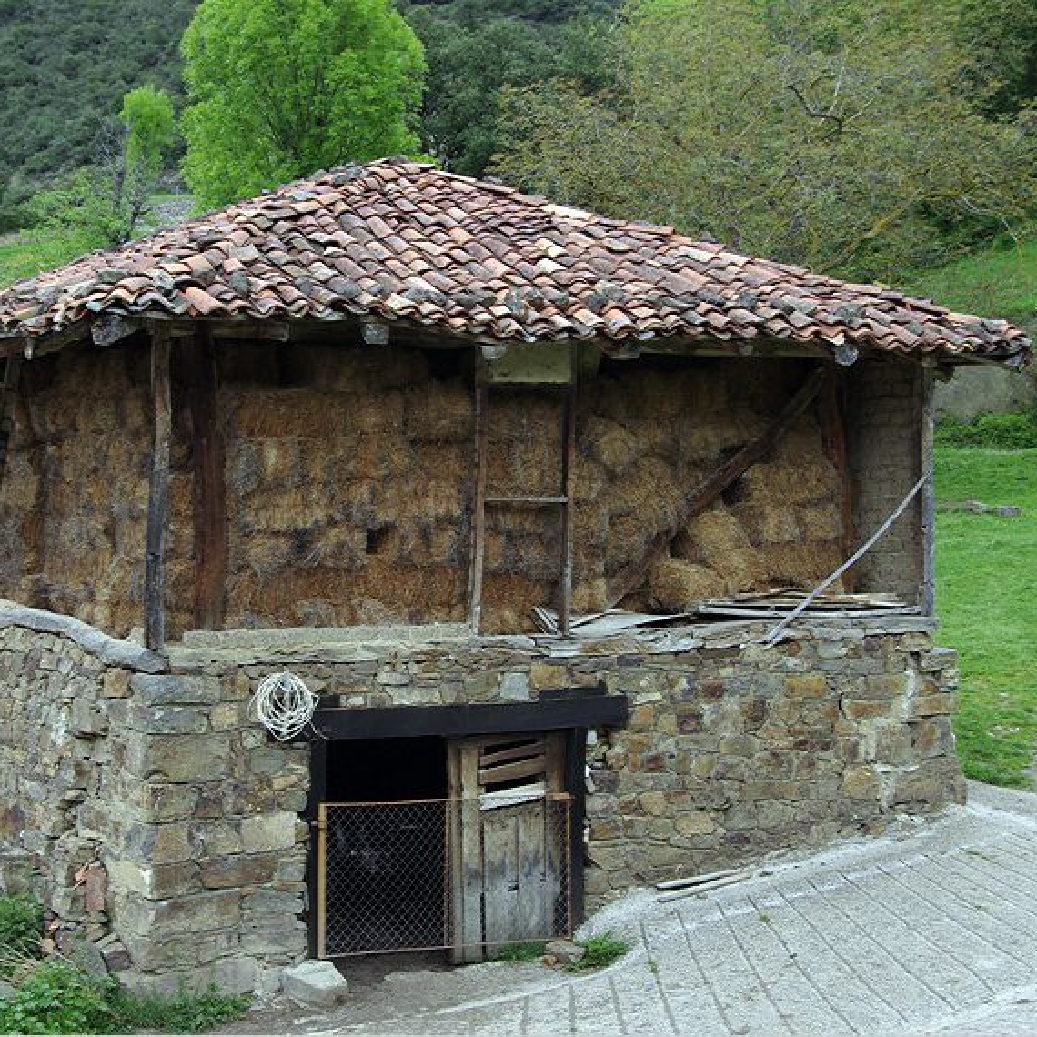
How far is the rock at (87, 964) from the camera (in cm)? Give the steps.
Opposite edges: (73, 947), (109, 978)
Actual size ≈ 31.2 cm
Size in the image = √((109 - 73)² + (978 - 947)²) = 48 px
Focal length ≈ 1160 px
Depth = focal length · actual size / size in the image = 1160 · 31.2 / 48 = 754.0 cm
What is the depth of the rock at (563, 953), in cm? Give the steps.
Opposite edges: (543, 952), (585, 953)
Actual size ≈ 29.8 cm
Size in the image = √((585 - 543)² + (953 - 952)²) = 42 px
Depth = focal length · actual size / size in the image = 1160 · 29.8 / 42 = 823.0 cm
